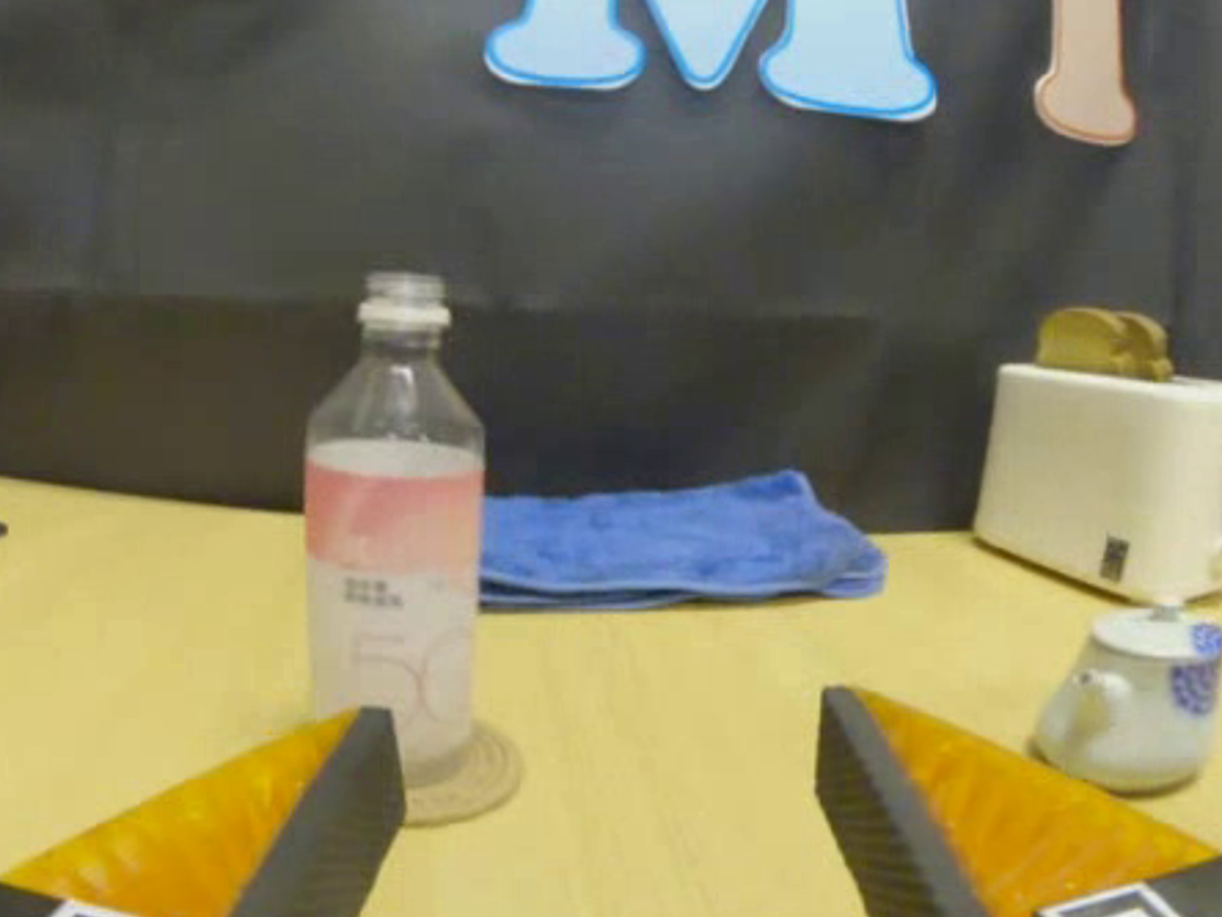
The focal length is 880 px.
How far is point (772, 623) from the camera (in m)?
0.49
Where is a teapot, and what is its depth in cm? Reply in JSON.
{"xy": [1135, 695], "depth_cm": 26.6}
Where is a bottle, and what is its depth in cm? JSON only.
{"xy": [394, 535], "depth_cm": 27.2}
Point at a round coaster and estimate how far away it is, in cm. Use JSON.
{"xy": [472, 777], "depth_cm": 29.9}
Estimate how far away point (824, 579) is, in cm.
53.6
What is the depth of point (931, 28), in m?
0.68
